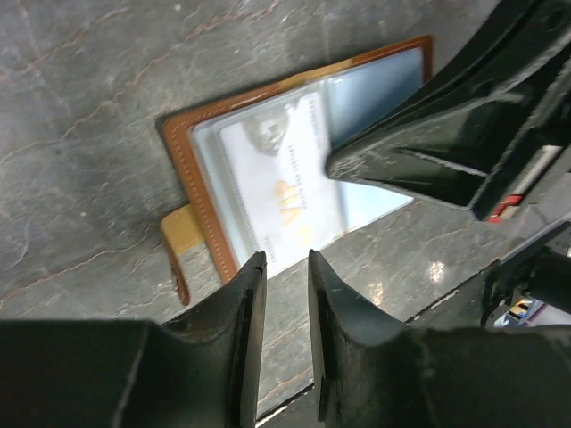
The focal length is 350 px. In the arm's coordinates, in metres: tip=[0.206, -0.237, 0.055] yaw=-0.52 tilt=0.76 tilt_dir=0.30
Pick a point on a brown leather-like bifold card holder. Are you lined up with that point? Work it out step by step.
Brown leather-like bifold card holder: pixel (175, 127)
Going straight down, the gripper lands at: (243, 231)
Offset right in the image: about -0.029 m
Offset up in the image: about 0.054 m
Image right, in the arm's axes = (cos(yaw), sin(yaw)) = (cos(-0.52), sin(-0.52)) = (0.868, -0.497)
Image up, in the arm's axes = (-sin(yaw), cos(yaw)) = (0.497, 0.868)
Move = offset right * image right + offset up * image up = -0.029 * (0.868, -0.497) + 0.054 * (0.497, 0.868) = (0.002, 0.061) m
Target = tip + move = (0.206, -0.237) + (0.002, 0.061) = (0.208, -0.176) m
Length of the move = sqrt(0.002^2 + 0.061^2) = 0.061 m
Lined up (within 0.02 m)? 0.061 >= 0.02, so no
